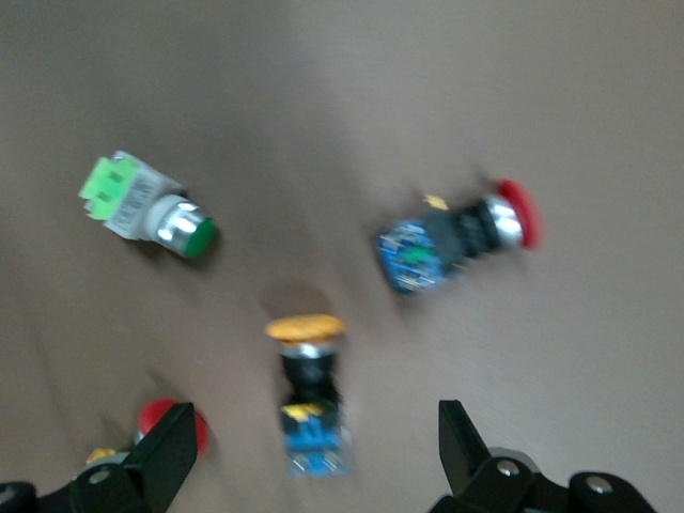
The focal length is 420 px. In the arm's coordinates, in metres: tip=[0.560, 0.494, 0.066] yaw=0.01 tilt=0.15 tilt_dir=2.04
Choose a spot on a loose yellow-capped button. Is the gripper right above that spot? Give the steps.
Loose yellow-capped button: at (308, 385)
Spot straight below the gripper: (327, 380)
Offset right in the picture ~ -0.009 m
Offset up in the picture ~ -0.002 m
Picture right, in the arm's axes = (cos(yaw), sin(yaw)) = (cos(0.01), sin(0.01)) = (1.000, 0.010)
Picture up, in the arm's axes = (-sin(yaw), cos(yaw)) = (-0.010, 1.000)
Move = offset right * picture right + offset up * picture up = -0.009 * (1.000, 0.010) + (-0.002) * (-0.010, 1.000) = (-0.009, -0.002) m
New position = tip + move = (0.560, 0.494) + (-0.009, -0.002) = (0.551, 0.492) m
Distance to move = sqrt((-0.009)**2 + (-0.002)**2) = 0.009 m
Lined up (within 0.02 m)? 0.009 < 0.02, so yes
